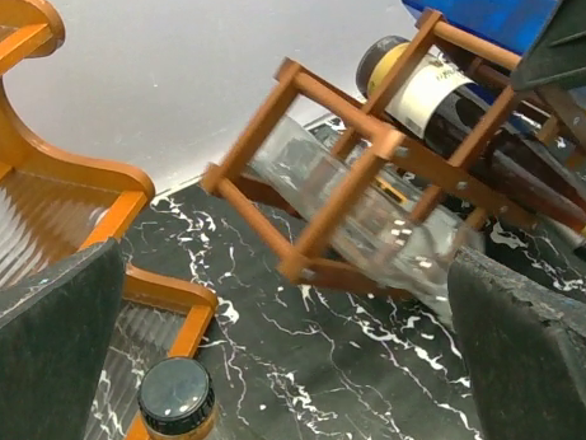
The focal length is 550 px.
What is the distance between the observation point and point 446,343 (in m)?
0.51

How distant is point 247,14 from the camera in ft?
2.06

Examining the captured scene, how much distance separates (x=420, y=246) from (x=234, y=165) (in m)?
0.14

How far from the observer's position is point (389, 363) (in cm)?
50.1

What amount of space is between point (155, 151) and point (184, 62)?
113 mm

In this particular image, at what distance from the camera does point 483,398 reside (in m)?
0.12

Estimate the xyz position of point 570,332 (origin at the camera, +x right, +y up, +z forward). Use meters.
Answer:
(0.044, -0.018, 0.087)

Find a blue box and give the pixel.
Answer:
(487, 3)

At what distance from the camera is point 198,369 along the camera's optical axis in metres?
0.21

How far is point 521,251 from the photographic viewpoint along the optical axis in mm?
594

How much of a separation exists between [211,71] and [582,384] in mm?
609

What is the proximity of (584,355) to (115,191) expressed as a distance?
402 mm

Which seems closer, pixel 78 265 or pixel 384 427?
pixel 78 265

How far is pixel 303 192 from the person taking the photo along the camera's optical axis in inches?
15.85

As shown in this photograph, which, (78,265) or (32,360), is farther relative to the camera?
(78,265)

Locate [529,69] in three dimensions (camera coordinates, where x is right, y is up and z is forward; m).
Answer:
(0.154, 0.098, 0.352)

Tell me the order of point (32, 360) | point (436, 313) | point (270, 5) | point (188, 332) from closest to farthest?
point (32, 360) → point (188, 332) → point (436, 313) → point (270, 5)

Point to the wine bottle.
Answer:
(524, 172)

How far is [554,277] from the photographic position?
56.7 centimetres
